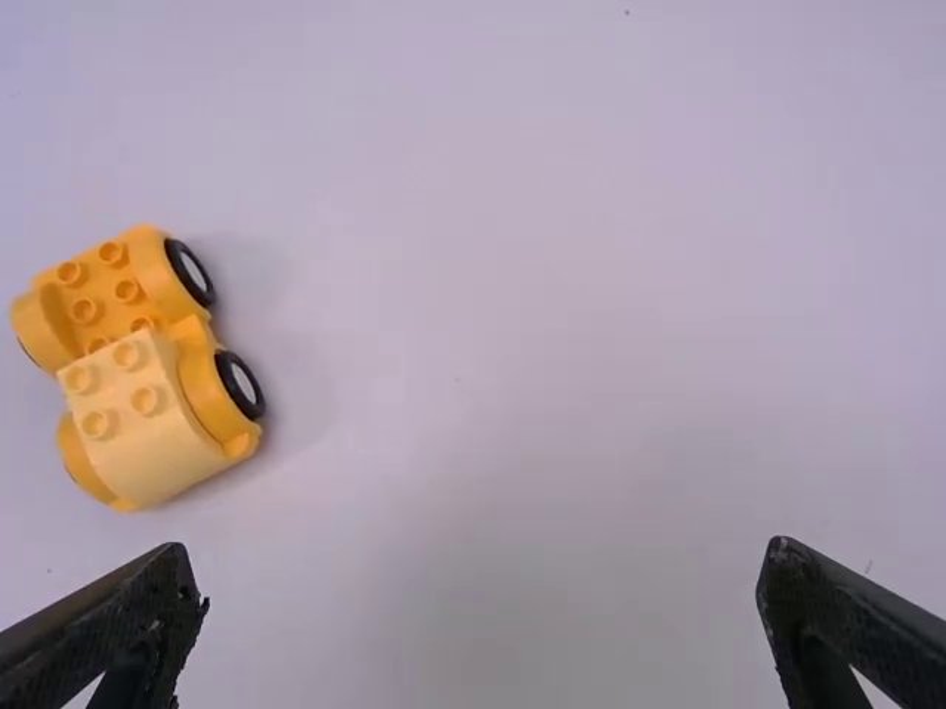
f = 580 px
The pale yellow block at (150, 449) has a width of thirty-three millimetres.
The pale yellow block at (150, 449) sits one hundred seventy-eight millimetres from the camera.
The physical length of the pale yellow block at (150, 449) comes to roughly fifty-three millimetres.
